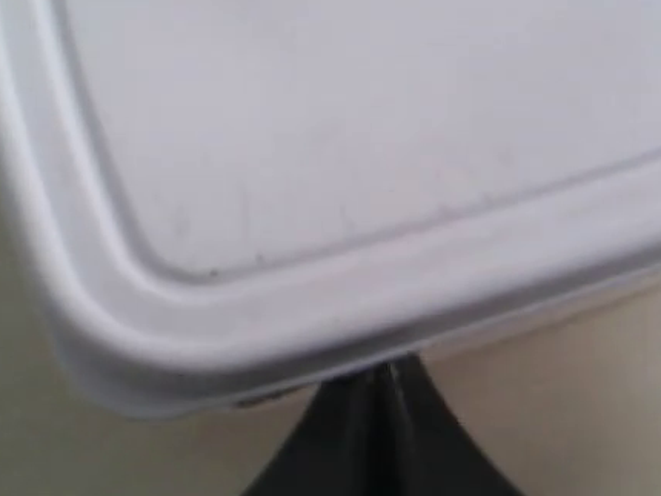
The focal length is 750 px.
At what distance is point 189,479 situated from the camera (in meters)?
0.158

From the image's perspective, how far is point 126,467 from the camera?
15.9cm

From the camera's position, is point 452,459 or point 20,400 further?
point 20,400

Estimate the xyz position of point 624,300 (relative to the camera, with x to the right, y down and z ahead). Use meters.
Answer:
(0.069, 0.012, 0.175)

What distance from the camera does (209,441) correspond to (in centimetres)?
16.1

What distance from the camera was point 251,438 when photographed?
0.161 m

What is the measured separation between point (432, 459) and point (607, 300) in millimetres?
105

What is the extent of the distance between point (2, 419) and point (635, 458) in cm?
13.2

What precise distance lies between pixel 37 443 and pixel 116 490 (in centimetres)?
1.9

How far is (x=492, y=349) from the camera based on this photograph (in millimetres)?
170

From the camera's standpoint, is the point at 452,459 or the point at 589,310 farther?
the point at 589,310

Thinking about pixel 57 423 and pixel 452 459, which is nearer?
pixel 452 459

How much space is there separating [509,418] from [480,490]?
3.53 inches

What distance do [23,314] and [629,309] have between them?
0.135 meters

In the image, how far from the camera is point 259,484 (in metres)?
0.081

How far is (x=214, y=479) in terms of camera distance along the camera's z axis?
0.158 meters

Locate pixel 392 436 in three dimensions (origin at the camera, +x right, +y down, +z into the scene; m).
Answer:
(0.007, 0.023, 0.092)

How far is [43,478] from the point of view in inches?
6.20

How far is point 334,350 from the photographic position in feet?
0.306

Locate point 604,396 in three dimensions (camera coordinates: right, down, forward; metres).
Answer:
(0.060, 0.033, 0.166)
